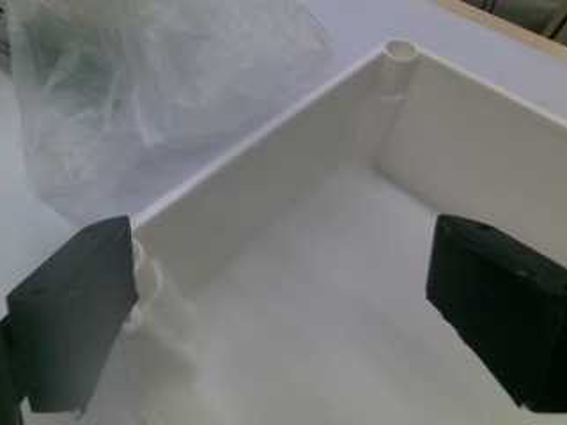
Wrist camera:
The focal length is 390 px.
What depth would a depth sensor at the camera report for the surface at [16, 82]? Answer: 19.9 centimetres.
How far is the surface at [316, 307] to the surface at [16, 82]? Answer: 20.6 centimetres.
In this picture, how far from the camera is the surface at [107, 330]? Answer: 7.8 centimetres.
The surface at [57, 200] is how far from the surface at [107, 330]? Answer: 18.5 centimetres.
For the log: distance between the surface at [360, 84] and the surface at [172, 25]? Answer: 9.9 centimetres.
